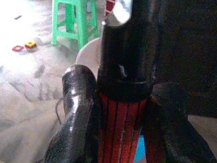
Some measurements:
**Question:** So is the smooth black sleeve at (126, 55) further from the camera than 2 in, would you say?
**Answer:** Yes

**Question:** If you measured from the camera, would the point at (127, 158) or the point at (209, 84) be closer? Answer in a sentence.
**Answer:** The point at (127, 158) is the nearer one.

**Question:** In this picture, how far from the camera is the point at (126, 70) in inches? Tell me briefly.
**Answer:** Approximately 2.9 in.

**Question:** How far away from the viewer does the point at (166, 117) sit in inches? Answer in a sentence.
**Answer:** The depth is 2.8 in.

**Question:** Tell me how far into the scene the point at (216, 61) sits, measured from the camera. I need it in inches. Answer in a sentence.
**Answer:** That's 38.6 in.

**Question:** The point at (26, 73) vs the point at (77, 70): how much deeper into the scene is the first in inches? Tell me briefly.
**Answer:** 51.1 in, approximately.

